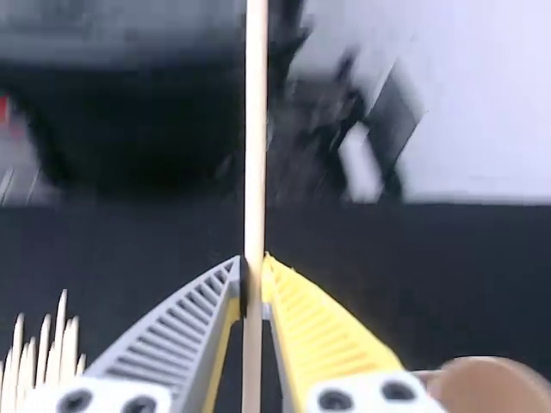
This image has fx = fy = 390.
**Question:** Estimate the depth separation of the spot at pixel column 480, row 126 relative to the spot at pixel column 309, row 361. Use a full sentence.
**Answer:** Measured from the camera, the spot at pixel column 480, row 126 sits behind the spot at pixel column 309, row 361 by 922 millimeters.

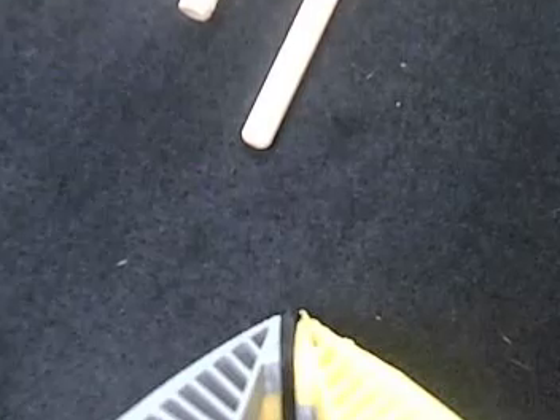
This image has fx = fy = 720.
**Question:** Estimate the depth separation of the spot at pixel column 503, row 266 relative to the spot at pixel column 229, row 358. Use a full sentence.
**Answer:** Measured from the camera, the spot at pixel column 503, row 266 sits behind the spot at pixel column 229, row 358 by 34 millimeters.

